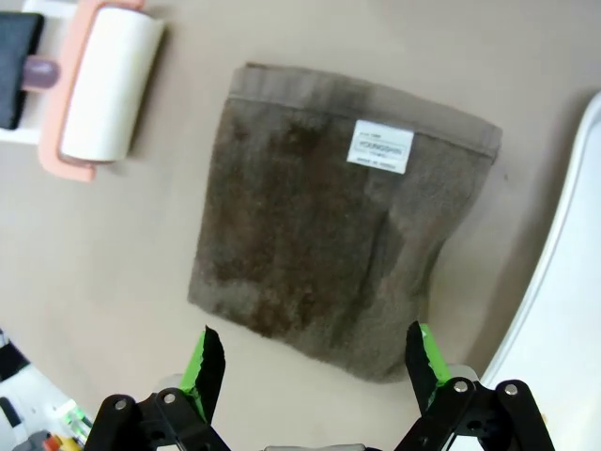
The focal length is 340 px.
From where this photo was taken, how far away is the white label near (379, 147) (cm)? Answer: Close to 17.4 centimeters.
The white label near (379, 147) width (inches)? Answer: Roughly 1.3 inches.
